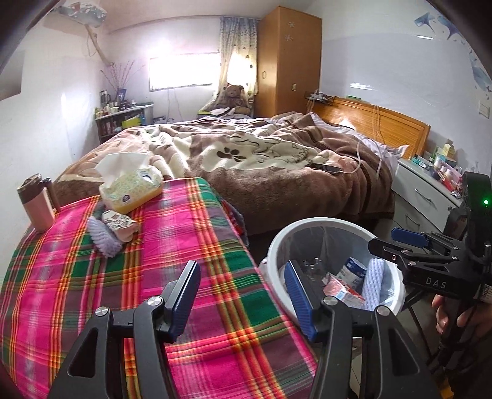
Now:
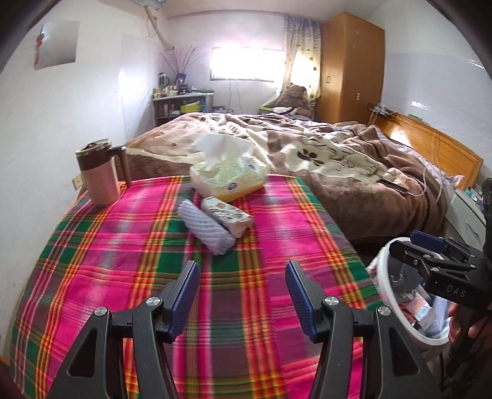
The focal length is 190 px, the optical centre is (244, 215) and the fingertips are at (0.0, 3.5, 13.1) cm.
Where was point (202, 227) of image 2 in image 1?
[97, 237]
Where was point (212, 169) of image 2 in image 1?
[112, 186]
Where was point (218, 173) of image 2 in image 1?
[117, 188]
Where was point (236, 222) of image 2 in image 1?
[119, 229]
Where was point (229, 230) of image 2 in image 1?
[117, 236]
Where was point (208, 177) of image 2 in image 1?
[109, 194]
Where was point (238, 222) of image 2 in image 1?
[121, 229]
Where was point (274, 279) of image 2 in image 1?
[148, 274]
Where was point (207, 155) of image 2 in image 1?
[104, 175]
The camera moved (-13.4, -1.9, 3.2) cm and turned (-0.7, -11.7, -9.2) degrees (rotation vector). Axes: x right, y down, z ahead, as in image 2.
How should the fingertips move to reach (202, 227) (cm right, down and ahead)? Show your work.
In image 1: (97, 237)
Lens distortion: too large to triangulate
Depth by eye ~ 25.6 cm
Right of the camera = (x - centre x) * depth / focal length = (202 - 244) * 25.6 / 190 = -5.7 cm
Down from the camera = (y - centre y) * depth / focal length = (227 - 215) * 25.6 / 190 = 1.6 cm
From the fingertips = (right, down, depth) - fingertips = (-5.7, 1.6, 25.6) - (0.0, 3.5, 13.1) = (-5.7, -1.9, 12.5) cm
Between the fingers? no
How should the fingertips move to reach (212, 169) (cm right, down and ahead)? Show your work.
In image 1: (112, 186)
Lens distortion: too large to triangulate
Depth by eye ~ 33.9 cm
Right of the camera ~ -5.9 cm
Down from the camera ~ -8.5 cm
From the fingertips = (right, down, depth) - fingertips = (-5.9, -8.5, 33.9) - (0.0, 3.5, 13.1) = (-5.9, -12.0, 20.8) cm
Between the fingers? no
